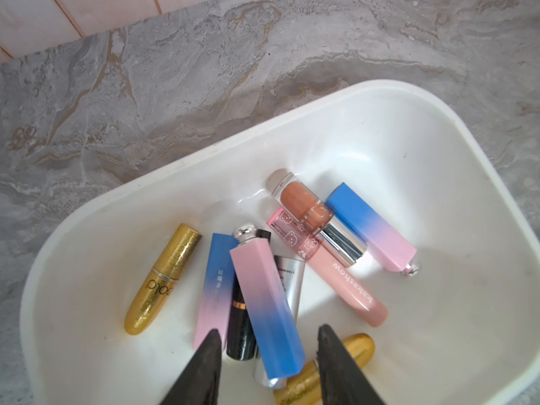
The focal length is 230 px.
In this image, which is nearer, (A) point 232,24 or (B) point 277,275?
(B) point 277,275

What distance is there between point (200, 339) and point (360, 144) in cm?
17.2

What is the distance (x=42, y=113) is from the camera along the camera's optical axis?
7.36 inches

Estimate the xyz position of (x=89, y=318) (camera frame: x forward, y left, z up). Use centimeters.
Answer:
(12.8, 10.3, -6.2)

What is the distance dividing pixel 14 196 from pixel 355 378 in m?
0.249

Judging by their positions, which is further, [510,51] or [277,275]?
[510,51]

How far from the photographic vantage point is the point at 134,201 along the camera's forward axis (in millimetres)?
114

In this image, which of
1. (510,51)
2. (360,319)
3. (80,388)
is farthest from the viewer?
(510,51)

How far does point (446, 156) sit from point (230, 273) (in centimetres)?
15.2

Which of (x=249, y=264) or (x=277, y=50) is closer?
(x=249, y=264)

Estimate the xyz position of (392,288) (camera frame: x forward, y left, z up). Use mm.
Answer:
(172, -93, -61)

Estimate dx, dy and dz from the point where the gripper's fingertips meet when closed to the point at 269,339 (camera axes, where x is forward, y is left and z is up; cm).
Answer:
(3.4, 0.1, -2.1)

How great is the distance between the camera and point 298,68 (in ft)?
0.687

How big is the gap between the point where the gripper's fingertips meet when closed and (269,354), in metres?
0.043

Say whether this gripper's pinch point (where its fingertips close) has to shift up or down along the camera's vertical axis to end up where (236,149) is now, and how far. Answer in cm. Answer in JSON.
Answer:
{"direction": "up", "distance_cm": 7.8}

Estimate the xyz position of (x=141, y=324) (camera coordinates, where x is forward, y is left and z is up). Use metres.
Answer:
(0.149, 0.085, -0.075)

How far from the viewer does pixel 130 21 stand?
21.7cm

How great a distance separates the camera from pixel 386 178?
0.185m

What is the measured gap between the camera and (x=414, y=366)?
142mm

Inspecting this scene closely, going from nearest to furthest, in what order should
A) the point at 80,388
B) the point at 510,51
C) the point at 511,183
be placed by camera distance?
the point at 80,388 < the point at 511,183 < the point at 510,51

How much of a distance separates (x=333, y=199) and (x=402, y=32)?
18.6 centimetres

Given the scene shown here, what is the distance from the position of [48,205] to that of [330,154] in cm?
22.0

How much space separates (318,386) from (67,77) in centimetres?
29.8

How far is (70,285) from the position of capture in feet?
0.374

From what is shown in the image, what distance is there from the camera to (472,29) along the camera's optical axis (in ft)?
0.760

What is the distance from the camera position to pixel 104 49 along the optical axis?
203 mm

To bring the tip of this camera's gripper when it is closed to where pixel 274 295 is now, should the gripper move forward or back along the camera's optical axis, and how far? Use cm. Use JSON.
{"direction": "forward", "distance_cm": 3.9}
